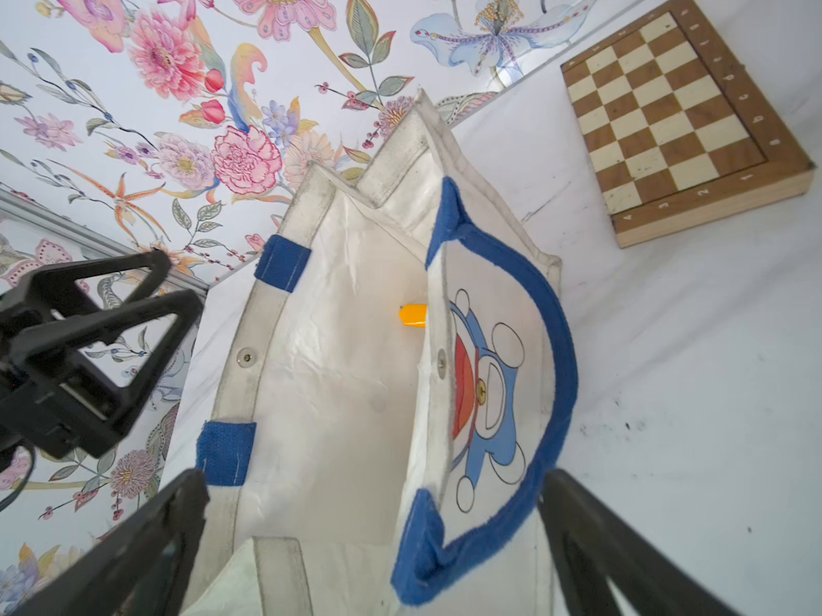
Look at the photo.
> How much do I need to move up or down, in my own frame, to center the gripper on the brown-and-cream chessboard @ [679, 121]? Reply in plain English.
Estimate: 3.1 inches up.
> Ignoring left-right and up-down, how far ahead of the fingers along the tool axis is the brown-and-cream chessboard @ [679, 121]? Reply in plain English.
The brown-and-cream chessboard @ [679, 121]: 11.2 inches.
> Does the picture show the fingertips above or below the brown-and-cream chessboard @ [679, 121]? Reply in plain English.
The fingertips appear below the brown-and-cream chessboard @ [679, 121] in the picture.
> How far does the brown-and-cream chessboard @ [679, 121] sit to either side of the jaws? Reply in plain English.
For the brown-and-cream chessboard @ [679, 121]: 10.9 inches right.
